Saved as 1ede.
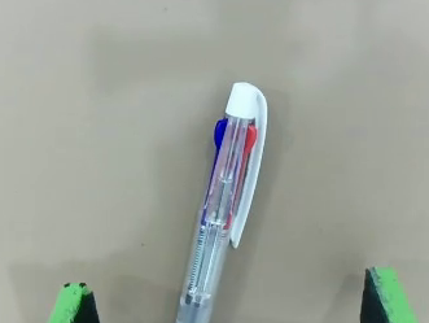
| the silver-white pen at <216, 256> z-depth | 5.4 inches. |
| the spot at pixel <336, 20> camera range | 4.8 inches. |
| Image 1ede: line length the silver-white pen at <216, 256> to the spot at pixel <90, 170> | 1.8 inches. |
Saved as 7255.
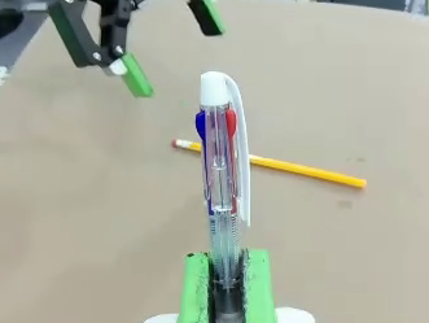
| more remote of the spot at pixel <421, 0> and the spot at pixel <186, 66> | The spot at pixel <421, 0>. |
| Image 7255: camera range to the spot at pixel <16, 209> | 15.9 inches. |
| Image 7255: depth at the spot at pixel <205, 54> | 22.0 inches. |
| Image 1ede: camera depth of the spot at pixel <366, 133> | 5.1 inches. |
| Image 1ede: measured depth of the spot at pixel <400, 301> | 4.4 inches. |
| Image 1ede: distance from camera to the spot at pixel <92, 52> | 4.9 inches. |
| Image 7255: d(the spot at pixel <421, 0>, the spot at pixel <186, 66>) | 66.3 inches. |
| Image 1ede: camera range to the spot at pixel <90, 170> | 5.3 inches. |
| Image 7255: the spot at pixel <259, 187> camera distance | 16.3 inches. |
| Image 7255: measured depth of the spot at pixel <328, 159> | 17.2 inches. |
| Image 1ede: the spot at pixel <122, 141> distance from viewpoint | 5.2 inches. |
